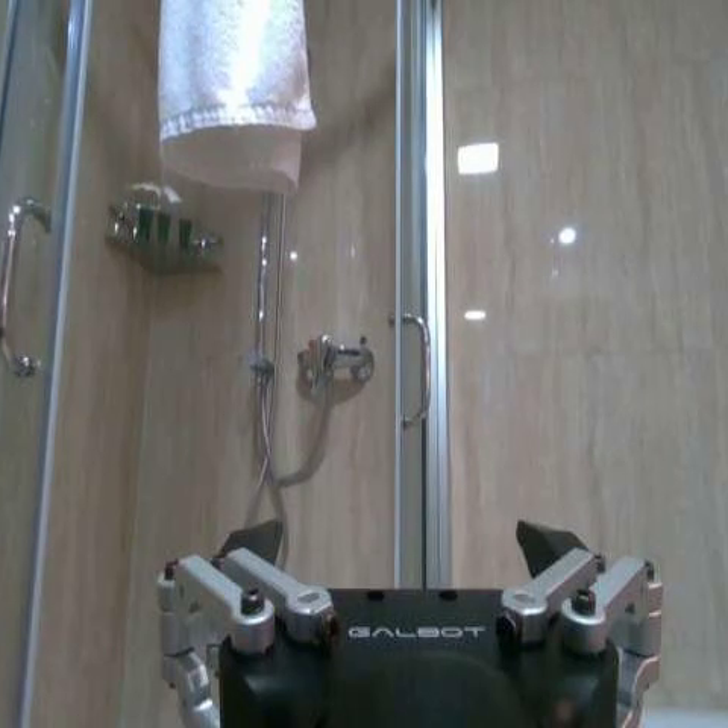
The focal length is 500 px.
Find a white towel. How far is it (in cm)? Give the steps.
Location: (234, 75)
Edges: (160, 96), (310, 96)
Span in the image = 310 - 160 = 150 px
Real span ≈ 16.2 cm
Distance from the camera = focal length * real span / span in the image = 500 * 16.2 / 150 = 54.0 cm
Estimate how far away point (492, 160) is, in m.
1.32
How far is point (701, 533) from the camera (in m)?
1.10
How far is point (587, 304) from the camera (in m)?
1.22
